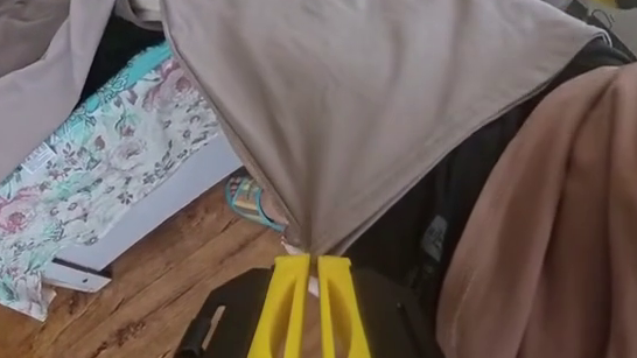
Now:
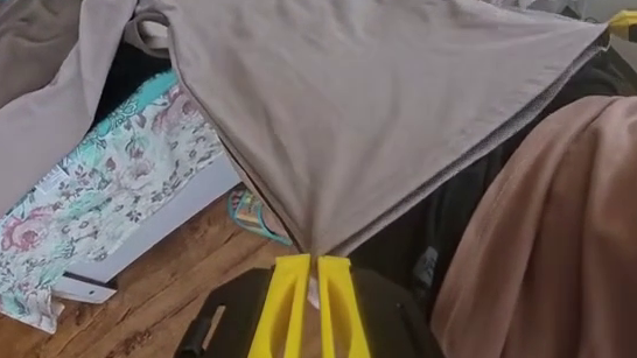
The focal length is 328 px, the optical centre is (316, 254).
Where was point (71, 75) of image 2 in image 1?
[61, 49]
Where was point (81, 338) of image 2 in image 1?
[74, 328]
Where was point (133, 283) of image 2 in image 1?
[127, 272]
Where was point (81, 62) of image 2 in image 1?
[70, 36]
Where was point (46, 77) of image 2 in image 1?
[36, 54]
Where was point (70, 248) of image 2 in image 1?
[59, 231]
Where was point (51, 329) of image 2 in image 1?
[42, 316]
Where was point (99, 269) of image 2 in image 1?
[92, 256]
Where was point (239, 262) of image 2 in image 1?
[237, 252]
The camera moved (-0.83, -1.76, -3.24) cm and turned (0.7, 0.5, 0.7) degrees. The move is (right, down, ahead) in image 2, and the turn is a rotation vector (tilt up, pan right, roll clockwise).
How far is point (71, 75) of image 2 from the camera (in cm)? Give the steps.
Same point in image 1: (61, 49)
Lens distortion: too large to triangulate
Depth by eye ~ 33.0 cm
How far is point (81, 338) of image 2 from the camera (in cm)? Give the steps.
Same point in image 1: (74, 328)
Lens distortion: too large to triangulate
Depth by eye ~ 83.5 cm
